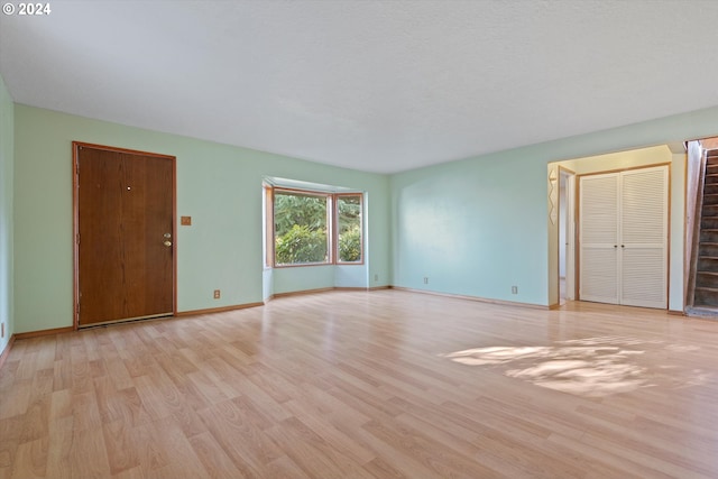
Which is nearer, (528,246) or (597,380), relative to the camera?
(597,380)

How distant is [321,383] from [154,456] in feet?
3.30

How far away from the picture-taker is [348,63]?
2.43m

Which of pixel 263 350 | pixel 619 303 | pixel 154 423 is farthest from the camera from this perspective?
pixel 619 303

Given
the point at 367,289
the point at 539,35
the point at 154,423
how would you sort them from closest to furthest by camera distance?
the point at 154,423 < the point at 539,35 < the point at 367,289

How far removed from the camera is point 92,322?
141 inches

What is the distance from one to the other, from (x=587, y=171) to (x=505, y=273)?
2259mm

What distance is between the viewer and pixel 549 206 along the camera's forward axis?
453 cm

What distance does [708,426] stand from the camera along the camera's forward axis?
1637 millimetres

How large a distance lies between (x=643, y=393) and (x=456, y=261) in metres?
3.61

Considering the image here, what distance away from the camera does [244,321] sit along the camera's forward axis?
12.9 feet

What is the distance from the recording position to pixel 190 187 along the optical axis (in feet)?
13.9

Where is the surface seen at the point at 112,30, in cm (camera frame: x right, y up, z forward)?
(-162, 137, 205)

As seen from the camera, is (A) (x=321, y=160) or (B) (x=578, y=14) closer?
(B) (x=578, y=14)

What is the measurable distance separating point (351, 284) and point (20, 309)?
4778 mm

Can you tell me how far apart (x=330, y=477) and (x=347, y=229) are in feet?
18.1

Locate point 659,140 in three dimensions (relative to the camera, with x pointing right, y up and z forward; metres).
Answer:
(3.46, 1.14, 3.60)

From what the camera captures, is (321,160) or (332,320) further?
(321,160)

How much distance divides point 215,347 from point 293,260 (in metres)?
3.25

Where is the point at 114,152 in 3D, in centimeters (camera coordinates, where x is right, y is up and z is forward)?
(-292, 105, 374)

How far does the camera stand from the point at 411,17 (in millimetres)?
1920

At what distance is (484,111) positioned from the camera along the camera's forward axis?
3.36 m

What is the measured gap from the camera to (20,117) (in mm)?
3197
